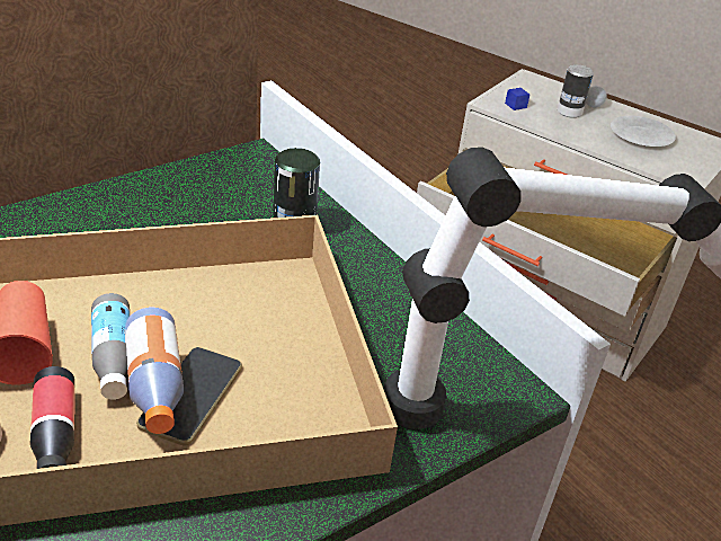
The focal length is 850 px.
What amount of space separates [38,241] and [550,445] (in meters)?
0.723

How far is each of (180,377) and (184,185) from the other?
0.506 metres

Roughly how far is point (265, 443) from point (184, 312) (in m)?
0.313

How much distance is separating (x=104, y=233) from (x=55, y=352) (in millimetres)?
177

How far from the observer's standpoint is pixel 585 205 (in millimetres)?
899

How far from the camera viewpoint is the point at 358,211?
1.328 meters

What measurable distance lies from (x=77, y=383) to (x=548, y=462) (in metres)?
0.610

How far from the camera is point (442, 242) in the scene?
0.870m

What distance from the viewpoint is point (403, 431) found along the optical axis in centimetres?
100.1

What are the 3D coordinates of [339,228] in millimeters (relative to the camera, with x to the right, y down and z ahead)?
(-32, -65, 1316)

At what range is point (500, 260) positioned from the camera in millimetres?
1112

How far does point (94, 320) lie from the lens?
40.94 inches

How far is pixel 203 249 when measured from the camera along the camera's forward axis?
3.893 feet

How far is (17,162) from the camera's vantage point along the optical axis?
4.341 ft

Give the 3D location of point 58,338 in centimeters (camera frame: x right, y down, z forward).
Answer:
(-38.3, 8.6, 106.2)

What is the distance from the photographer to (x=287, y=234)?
3.964ft

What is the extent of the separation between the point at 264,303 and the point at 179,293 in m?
0.117

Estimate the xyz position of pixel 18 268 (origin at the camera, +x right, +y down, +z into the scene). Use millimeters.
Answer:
(-462, -2, 1129)
